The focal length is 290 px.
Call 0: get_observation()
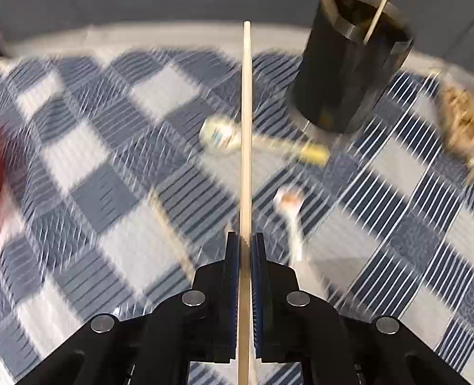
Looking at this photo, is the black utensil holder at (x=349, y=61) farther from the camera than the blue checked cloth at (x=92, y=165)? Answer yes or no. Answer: no
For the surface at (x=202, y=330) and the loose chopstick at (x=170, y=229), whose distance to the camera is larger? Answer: the loose chopstick at (x=170, y=229)
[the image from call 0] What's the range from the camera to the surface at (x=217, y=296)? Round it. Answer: 9 cm
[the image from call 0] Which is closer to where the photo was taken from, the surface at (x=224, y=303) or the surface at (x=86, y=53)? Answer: the surface at (x=224, y=303)
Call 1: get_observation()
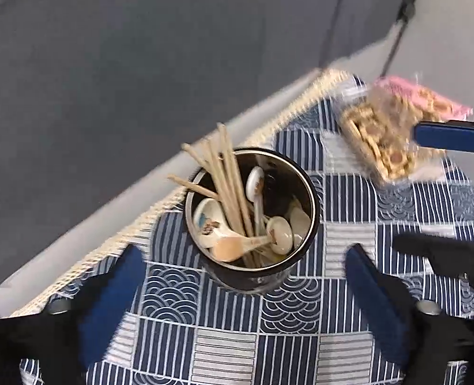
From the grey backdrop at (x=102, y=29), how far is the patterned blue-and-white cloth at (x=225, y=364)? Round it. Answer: 37 cm
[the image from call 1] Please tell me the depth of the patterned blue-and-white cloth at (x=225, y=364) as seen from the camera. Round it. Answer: 31 cm
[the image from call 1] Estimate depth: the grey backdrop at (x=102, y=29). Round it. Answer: 20 cm
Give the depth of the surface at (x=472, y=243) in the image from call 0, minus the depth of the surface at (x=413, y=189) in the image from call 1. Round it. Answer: -8 cm
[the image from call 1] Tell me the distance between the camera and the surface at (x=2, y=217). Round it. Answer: 26 cm
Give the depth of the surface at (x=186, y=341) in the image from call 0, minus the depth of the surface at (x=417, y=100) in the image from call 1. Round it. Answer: -27 cm
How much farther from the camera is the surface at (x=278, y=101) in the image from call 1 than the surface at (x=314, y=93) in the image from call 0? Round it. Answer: 16 cm
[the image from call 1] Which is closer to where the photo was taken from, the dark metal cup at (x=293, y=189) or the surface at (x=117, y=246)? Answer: the dark metal cup at (x=293, y=189)
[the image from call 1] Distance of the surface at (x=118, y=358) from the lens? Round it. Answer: 31 cm
